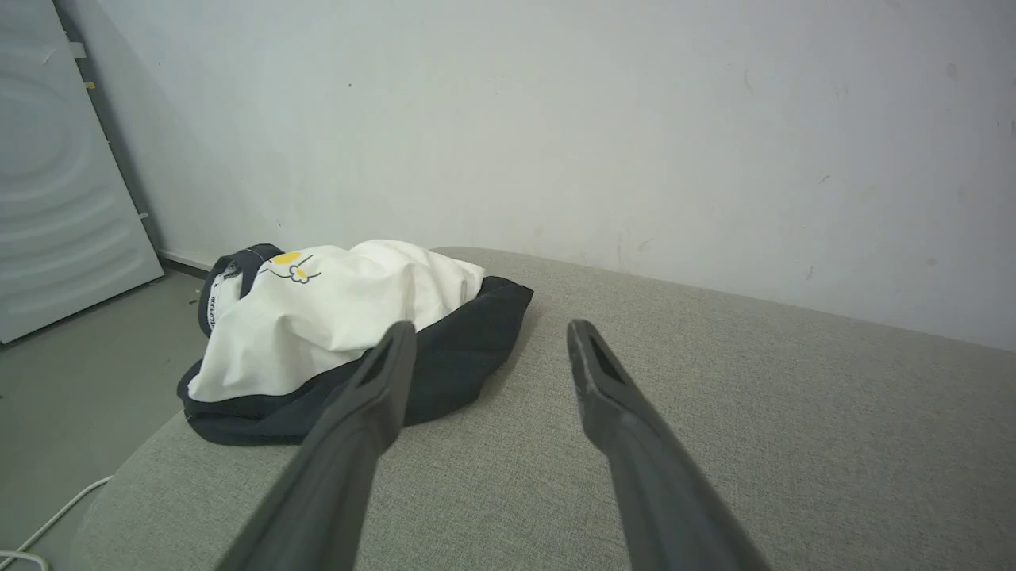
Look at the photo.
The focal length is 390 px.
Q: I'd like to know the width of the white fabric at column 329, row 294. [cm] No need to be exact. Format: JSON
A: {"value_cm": 10}
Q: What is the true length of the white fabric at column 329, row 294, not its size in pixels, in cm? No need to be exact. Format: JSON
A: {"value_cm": 23}
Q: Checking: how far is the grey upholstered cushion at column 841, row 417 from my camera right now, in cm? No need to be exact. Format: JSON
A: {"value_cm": 27}
